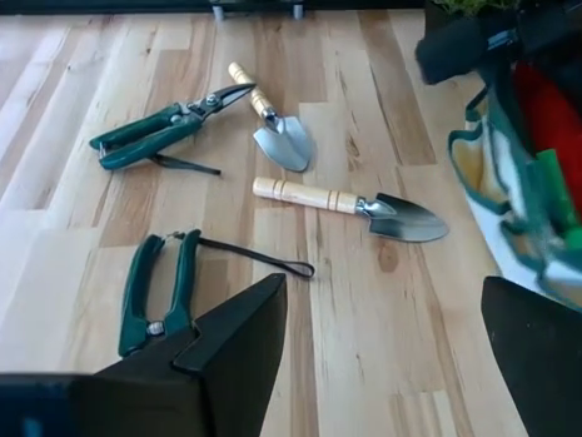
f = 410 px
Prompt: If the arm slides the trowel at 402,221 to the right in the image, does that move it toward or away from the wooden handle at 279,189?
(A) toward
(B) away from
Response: B

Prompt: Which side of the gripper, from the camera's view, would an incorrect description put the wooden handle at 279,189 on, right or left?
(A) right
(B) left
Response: A

